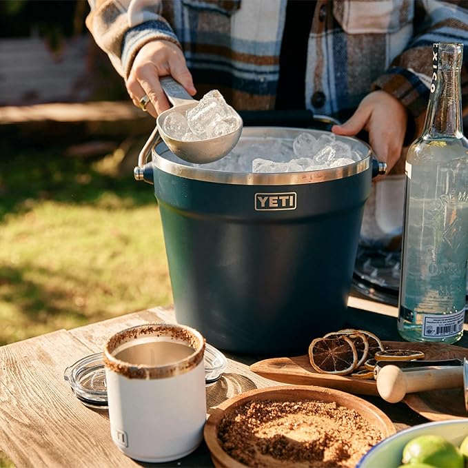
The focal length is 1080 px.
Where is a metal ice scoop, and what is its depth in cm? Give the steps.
Pixel: (197, 146)
Edge pixels: (159, 78), (217, 158)
Span in the image = √((217 - 159)² + (158 - 78)²) = 99 px
True span ≈ 12.1 cm
Depth = focal length · true span / span in the image = 1080 · 12.1 / 99 = 132.0 cm
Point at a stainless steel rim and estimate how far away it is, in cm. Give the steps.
Pixel: (269, 176)
Edge pixels: (154, 164), (371, 158)
Span in the image = √((371 - 154)² + (164 - 158)²) = 217 px
True span ≈ 25.5 cm
Depth = focal length · true span / span in the image = 1080 · 25.5 / 217 = 126.9 cm
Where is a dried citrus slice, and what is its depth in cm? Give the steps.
Pixel: (398, 355)
Edge pixels: (375, 355), (424, 354)
Span in the image = √((424 - 375)² + (355 - 354)²) = 49 px
True span ≈ 5.7 cm
Depth = focal length · true span / span in the image = 1080 · 5.7 / 49 = 125.6 cm
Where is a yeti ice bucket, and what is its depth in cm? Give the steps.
Pixel: (259, 245)
Edge pixels: (135, 174), (348, 288)
Span in the image = √((348 - 135)² + (288 - 174)²) = 242 px
True span ≈ 29.0 cm
Depth = focal length · true span / span in the image = 1080 · 29.0 / 242 = 129.4 cm
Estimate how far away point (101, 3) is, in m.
1.628
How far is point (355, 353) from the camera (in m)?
1.265
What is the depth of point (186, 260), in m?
1.319
